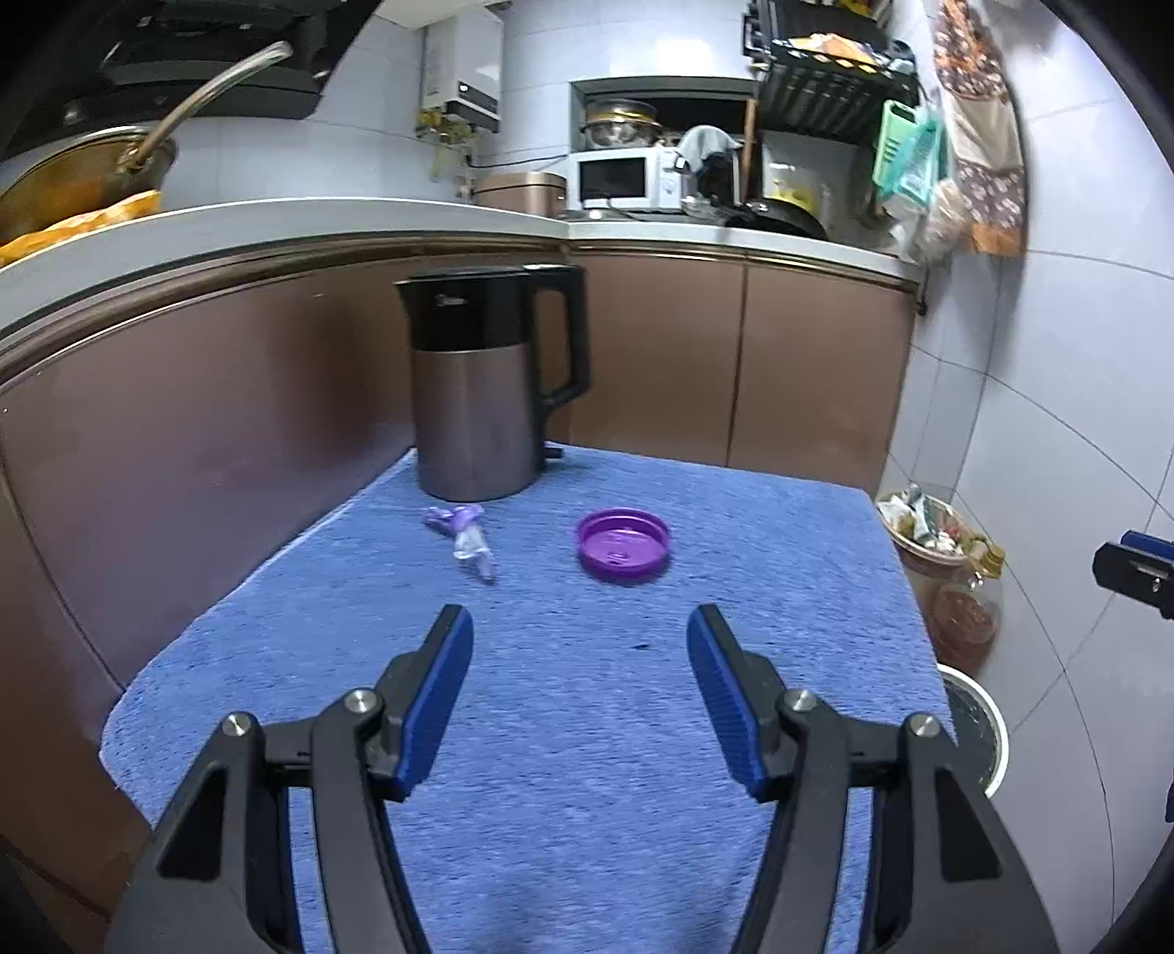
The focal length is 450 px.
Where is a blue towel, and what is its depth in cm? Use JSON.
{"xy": [580, 816], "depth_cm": 19.1}
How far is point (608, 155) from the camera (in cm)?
131.5
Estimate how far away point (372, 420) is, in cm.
51.6
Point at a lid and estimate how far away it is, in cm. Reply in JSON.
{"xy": [621, 544], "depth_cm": 40.6}
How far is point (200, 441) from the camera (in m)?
0.29
